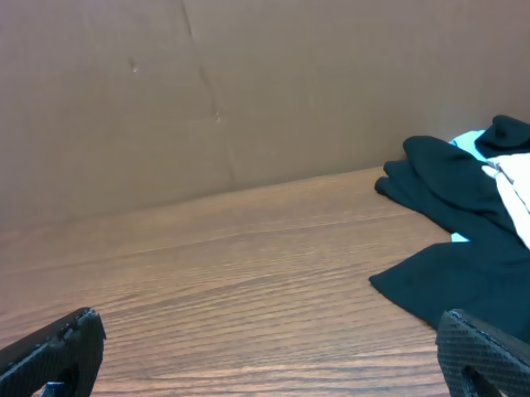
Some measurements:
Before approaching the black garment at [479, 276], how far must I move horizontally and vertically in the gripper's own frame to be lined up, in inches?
Go 7.5 inches right and 5.1 inches down.
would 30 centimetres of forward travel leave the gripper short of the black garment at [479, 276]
No
